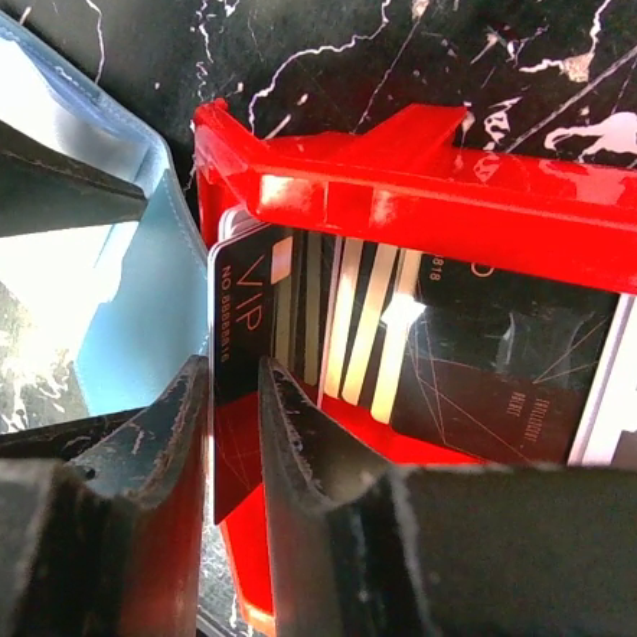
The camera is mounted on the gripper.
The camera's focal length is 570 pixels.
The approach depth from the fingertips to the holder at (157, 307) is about 0.037 m.
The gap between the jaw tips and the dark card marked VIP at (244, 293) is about 0.029 m.
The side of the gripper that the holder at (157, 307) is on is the left.
